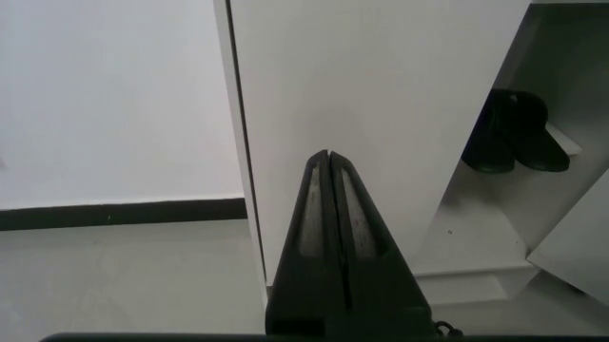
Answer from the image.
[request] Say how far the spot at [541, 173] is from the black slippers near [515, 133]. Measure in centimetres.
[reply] About 14.6cm, straight-line.
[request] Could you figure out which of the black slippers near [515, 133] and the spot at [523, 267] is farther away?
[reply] That would be the spot at [523, 267].
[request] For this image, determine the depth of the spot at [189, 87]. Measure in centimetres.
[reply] It's 62.4cm away.
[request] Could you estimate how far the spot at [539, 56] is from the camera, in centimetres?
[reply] 59.8cm.
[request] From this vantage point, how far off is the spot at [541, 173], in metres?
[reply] It's 0.591m away.
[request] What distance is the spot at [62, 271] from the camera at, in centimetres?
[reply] Estimated at 75.9cm.
